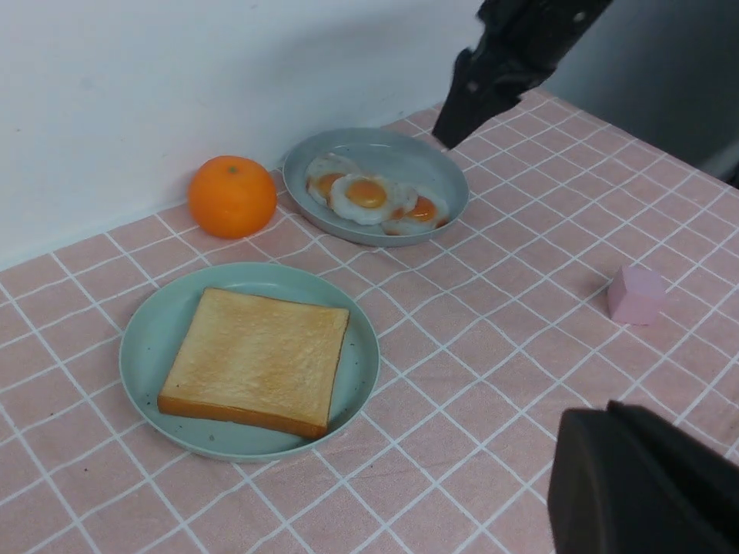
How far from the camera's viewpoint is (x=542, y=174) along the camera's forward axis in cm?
77.7

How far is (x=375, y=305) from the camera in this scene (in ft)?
1.915

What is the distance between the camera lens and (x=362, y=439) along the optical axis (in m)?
0.483

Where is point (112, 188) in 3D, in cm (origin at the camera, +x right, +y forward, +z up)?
(-22.4, 59.7, 7.7)

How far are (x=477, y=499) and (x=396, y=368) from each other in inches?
4.62

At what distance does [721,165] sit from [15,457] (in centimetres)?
220.2

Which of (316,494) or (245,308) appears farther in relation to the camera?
(245,308)

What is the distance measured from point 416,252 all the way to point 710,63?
1187 mm

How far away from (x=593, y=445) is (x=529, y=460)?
41.1 centimetres

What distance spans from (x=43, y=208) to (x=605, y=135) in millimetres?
640

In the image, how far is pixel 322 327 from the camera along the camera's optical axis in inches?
20.88

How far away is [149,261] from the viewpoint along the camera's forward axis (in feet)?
1.922

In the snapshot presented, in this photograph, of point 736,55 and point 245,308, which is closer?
point 245,308

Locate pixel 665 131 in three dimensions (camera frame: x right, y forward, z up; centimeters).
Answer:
(65.4, 158.8, 32.2)

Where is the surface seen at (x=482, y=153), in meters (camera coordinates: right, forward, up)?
(0.127, 0.793, 0.139)

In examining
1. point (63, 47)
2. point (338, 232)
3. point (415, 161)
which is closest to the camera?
point (63, 47)

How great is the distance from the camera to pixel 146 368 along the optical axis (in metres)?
0.496

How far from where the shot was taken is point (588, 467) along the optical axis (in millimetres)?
99

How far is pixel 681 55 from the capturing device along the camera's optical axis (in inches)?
54.25

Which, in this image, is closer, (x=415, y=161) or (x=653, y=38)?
(x=415, y=161)

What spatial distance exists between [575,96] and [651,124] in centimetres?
42.4

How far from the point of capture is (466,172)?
759mm

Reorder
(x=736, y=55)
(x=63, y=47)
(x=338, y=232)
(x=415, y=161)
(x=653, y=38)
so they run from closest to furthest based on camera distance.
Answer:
(x=63, y=47) < (x=338, y=232) < (x=415, y=161) < (x=653, y=38) < (x=736, y=55)
